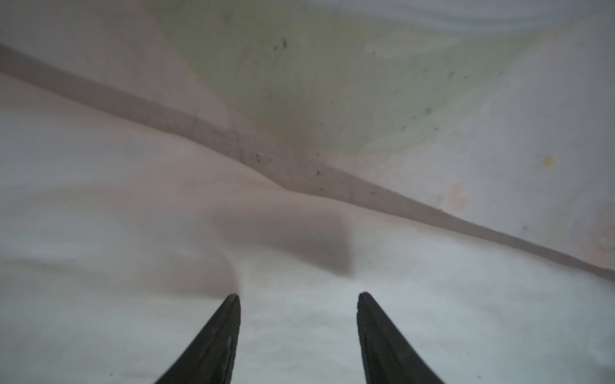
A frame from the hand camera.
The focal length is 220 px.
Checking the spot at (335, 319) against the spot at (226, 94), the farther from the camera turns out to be the spot at (335, 319).
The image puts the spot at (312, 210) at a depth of 10.6 cm.
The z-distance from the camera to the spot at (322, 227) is 10.9 cm.
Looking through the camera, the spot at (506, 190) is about 12.1 cm away.
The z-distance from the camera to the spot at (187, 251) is 10.0 cm.
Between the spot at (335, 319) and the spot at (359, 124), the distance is 10.0 cm.
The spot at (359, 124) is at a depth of 10.0 cm.
